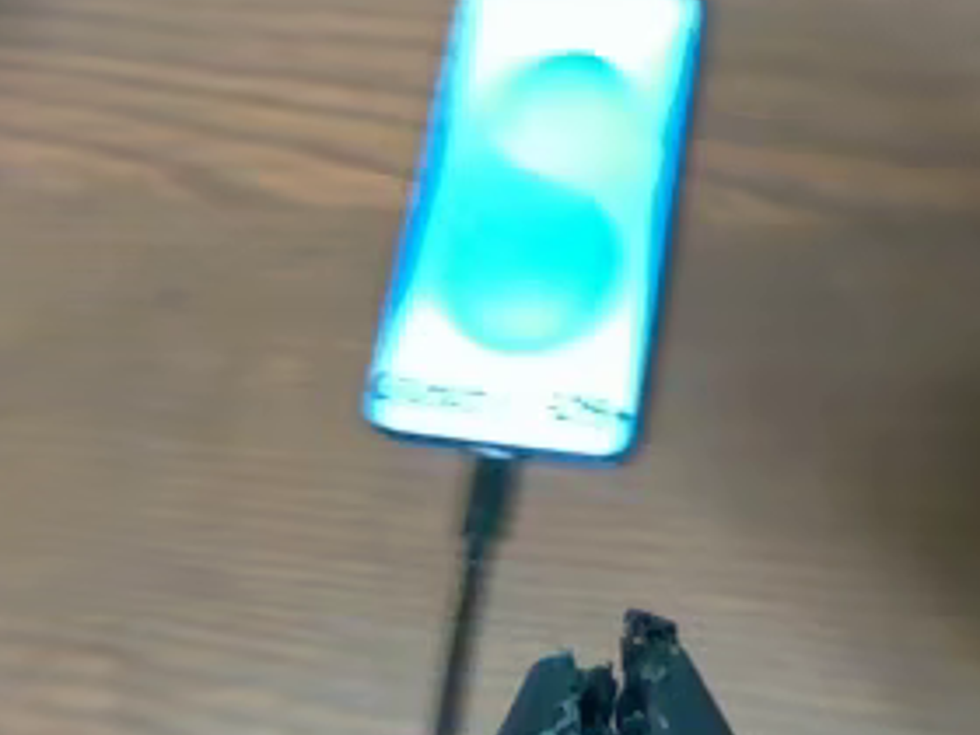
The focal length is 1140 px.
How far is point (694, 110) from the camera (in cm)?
34.7
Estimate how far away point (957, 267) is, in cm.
31.9
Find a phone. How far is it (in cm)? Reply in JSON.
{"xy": [530, 264], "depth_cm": 32.4}
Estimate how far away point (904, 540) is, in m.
0.291
